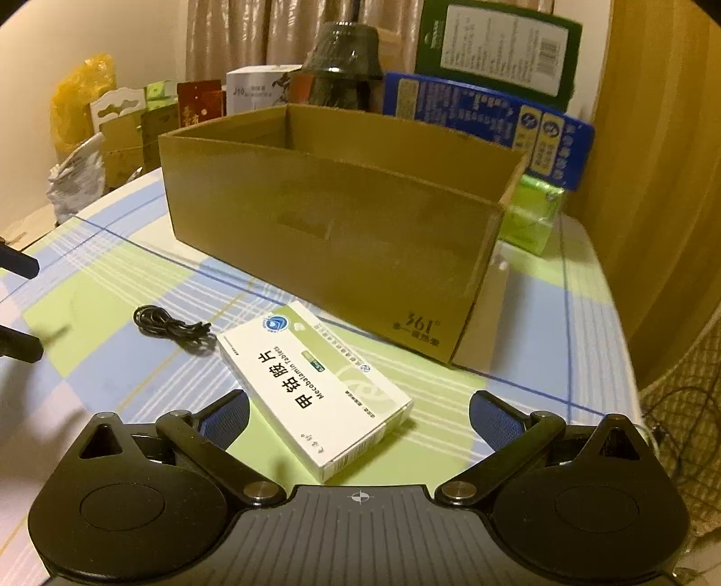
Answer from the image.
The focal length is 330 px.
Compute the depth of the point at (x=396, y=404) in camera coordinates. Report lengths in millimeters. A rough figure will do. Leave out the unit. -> 191
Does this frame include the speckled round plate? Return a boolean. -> false
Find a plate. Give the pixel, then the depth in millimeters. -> no plate in view
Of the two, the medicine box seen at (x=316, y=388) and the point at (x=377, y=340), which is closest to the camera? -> medicine box seen at (x=316, y=388)
